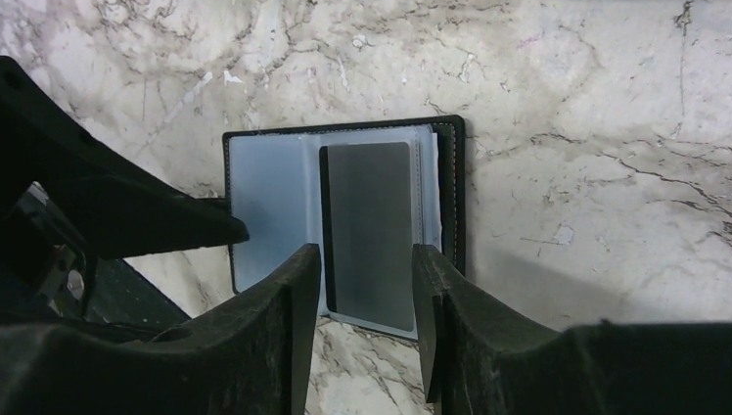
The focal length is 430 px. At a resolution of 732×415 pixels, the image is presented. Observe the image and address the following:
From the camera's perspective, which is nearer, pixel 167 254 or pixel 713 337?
pixel 713 337

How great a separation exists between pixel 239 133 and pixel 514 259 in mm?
173

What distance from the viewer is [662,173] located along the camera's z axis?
0.141 meters

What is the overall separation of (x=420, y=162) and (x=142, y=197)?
0.125m

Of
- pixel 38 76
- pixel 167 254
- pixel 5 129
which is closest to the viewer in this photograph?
pixel 5 129

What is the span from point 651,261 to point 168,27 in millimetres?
314

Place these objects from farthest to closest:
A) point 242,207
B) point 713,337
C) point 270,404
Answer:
point 242,207 > point 270,404 > point 713,337

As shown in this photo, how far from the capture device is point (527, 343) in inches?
2.55

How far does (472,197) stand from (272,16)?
0.502 feet

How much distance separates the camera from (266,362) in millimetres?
79

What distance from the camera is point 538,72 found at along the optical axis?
6.33 inches

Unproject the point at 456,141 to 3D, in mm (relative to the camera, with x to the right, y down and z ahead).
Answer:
(38, -28, 178)

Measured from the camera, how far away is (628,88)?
14.4cm

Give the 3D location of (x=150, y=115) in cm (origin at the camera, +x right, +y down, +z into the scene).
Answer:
(-15.9, -6.8, 31.8)

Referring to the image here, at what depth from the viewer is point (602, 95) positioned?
0.149m

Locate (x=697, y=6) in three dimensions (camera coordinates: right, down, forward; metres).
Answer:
(0.108, -0.066, 0.130)

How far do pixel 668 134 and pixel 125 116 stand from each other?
0.357 meters

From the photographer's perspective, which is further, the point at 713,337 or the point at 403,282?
the point at 403,282

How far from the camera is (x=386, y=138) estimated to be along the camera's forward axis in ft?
0.626

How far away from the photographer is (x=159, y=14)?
299mm

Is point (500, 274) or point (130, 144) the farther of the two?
point (130, 144)

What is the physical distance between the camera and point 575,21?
0.496 feet

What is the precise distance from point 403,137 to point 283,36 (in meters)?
0.102
